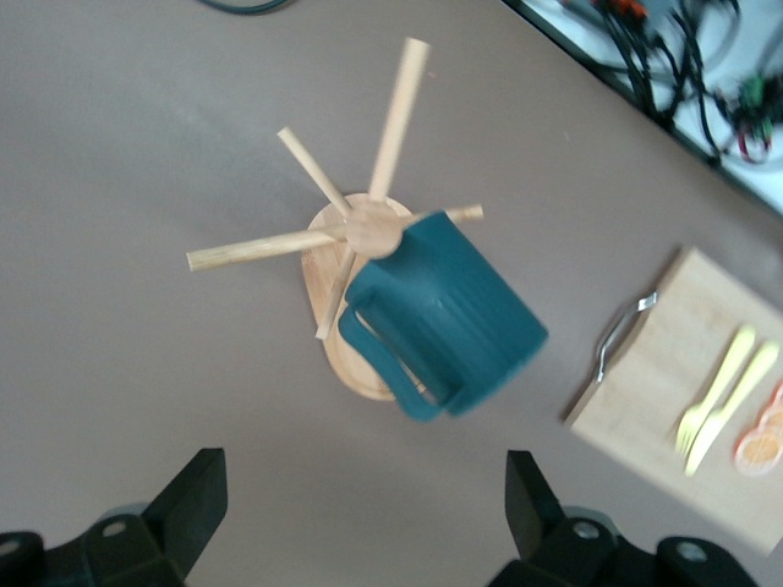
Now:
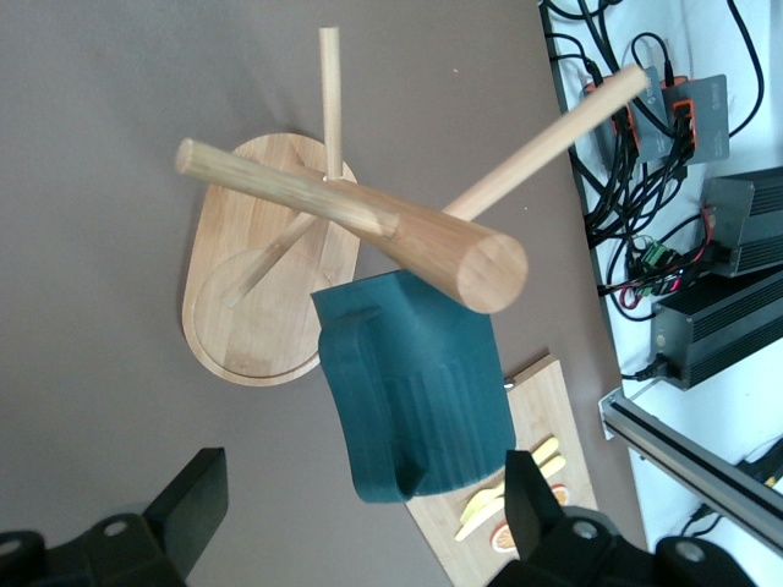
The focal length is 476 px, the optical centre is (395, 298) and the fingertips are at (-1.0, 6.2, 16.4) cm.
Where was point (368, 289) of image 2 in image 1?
[362, 279]
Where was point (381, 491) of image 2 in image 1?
[420, 411]
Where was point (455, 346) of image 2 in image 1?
[438, 285]
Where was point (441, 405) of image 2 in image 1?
[449, 333]
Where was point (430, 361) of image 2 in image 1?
[423, 305]
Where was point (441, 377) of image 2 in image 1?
[436, 311]
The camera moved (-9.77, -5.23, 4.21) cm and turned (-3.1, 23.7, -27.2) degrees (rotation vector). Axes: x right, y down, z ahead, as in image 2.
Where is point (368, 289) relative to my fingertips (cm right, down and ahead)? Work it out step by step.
Same point in image 1: (362, 279)
Lens distortion: small
Corrected for the turn = (362, 279) rotated by (3.1, -23.7, 27.2) degrees = (175, 185)
Parallax in x = 175 − 368 = -193 px
Pixels from centre = 175 − 395 = -220 px
Depth = (focal length × move right − pixels from centre × move ahead) / parallax = (476 × (-9.77) − (-220) × 4.21) / (-193) = (-4650.52 − (-926.2)) / (-193) = -3724.32 / (-193) = 19.3 cm
Right of the camera = (x − centre x) × depth / focal length = (368 − 395) × 19.3 / 476 = -1.1 cm
Down from the camera = (y − centre y) × depth / focal length = (289 − 298) × 19.3 / 476 = -0.4 cm
Offset = (right, down, depth) − fingertips = (-1.1, -0.4, 19.3) − (-1.0, 6.2, 16.4) = (-0.1, -6.6, 2.9) cm
Between the fingers? no
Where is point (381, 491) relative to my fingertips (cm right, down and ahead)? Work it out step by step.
Same point in image 1: (420, 411)
Lens distortion: small
Corrected for the turn = (420, 411) rotated by (3.1, -23.7, 27.2) degrees = (169, 343)
Parallax in x = 169 − 381 = -212 px
Pixels from centre = 169 − 395 = -226 px
Depth = (focal length × move right − pixels from centre × move ahead) / parallax = (476 × (-9.77) − (-226) × 4.21) / (-212) = (-4650.52 − (-951.46)) / (-212) = -3699.06 / (-212) = 17.4 cm
Right of the camera = (x − centre x) × depth / focal length = (381 − 395) × 17.4 / 476 = -0.5 cm
Down from the camera = (y − centre y) × depth / focal length = (491 − 298) × 17.4 / 476 = 7.1 cm
Offset = (right, down, depth) − fingertips = (-0.5, 7.1, 17.4) − (-1.0, 6.2, 16.4) = (0.5, 0.9, 1.0) cm
Between the fingers? maybe
